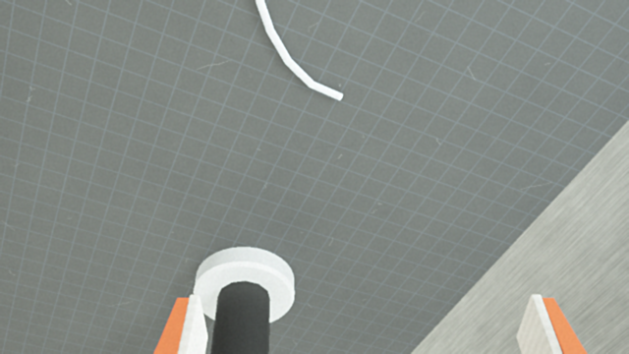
How far from the camera would you say point (181, 258) is? (Unit: mm) Answer in JSON. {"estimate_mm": 519}
How far from the camera would you say point (433, 290) is? (Unit: mm) Answer in JSON. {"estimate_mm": 559}
How far from the camera would you say point (554, 72) is? (Unit: mm) Answer in JSON. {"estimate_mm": 414}
How far from the camera would you say point (343, 39) is? (Unit: mm) Answer in JSON. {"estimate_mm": 393}
How far from the camera would you say point (340, 53) is? (Unit: mm) Answer in JSON. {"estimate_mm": 399}
How far from the camera would you say point (80, 334) is? (Unit: mm) Answer in JSON. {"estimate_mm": 583}
Roughly how far is point (340, 53) from point (433, 290) in the actual scene? (Unit: mm) Answer in JSON. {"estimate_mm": 268}
Is point (70, 61) in excess of 200mm from the lens? Answer in JSON. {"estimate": true}
